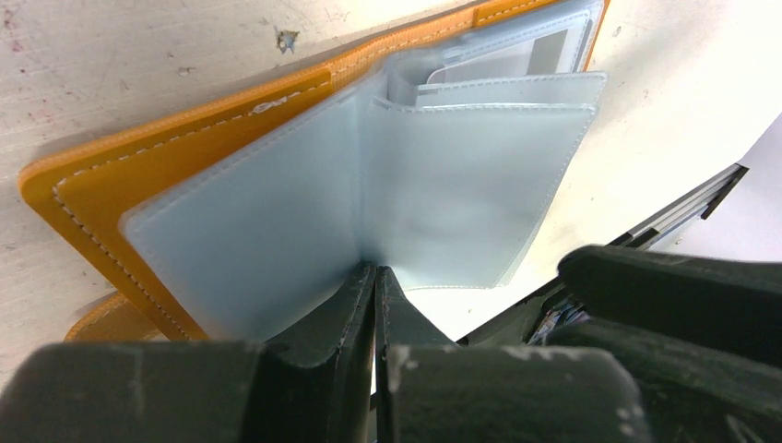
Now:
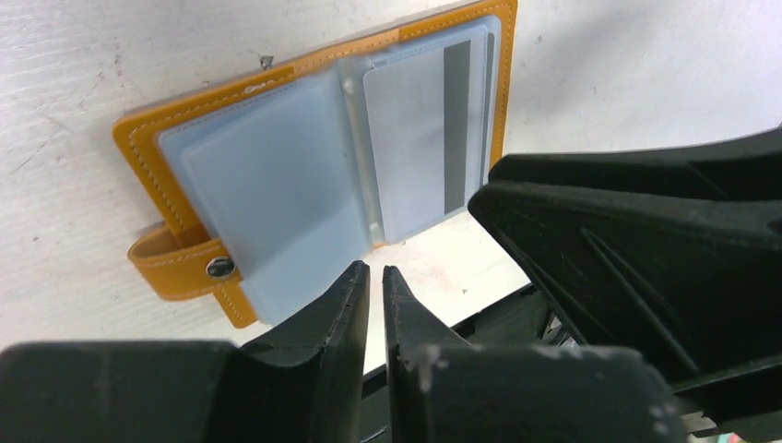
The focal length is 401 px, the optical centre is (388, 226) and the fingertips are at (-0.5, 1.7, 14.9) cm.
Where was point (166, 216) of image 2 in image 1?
[121, 287]
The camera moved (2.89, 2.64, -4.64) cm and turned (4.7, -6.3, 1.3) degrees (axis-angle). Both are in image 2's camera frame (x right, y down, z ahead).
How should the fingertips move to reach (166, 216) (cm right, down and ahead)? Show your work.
Match in image 1: (121, 287)
Lens distortion: small
With the camera's turn undone = (121, 287) rotated by (-4.7, 6.3, -1.3) degrees = (179, 322)
Disparity in y = 322 - 216 = 106 px
Pixels from centre = 322 - 226 = 96 px
Depth = (focal length · move down - pixels from centre · move ahead) / disparity = (401 · 2.64 - 96 · (-4.64)) / 106 = (1058.64 - (-445.44)) / 106 = 1504.08 / 106 = 14.2 cm
Right of the camera = (x - centre x) · depth / focal length = (166 - 388) · 14.2 / 401 = -7.9 cm
Down from the camera = (y - centre y) · depth / focal length = (216 - 226) · 14.2 / 401 = -0.4 cm
From the fingertips = (right, down, depth) - fingertips = (-7.9, -0.4, 14.2) - (-0.5, 1.7, 14.9) = (-7.4, -2.1, -0.7) cm
Between the fingers? no
